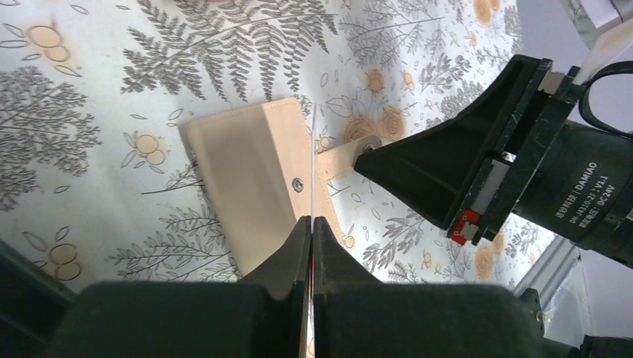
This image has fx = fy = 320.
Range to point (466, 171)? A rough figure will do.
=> 0.19 metres
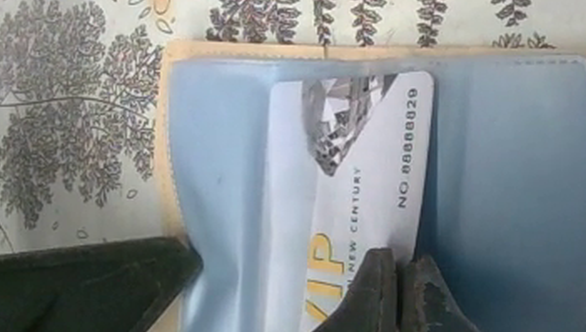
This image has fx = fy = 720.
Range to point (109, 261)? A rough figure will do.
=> 0.20 metres
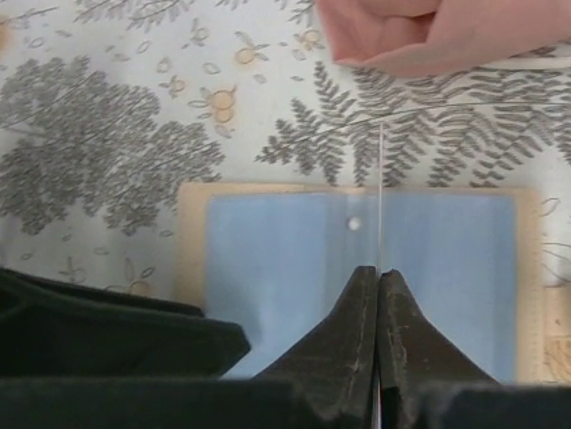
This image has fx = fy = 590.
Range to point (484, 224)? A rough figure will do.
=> 0.24 metres
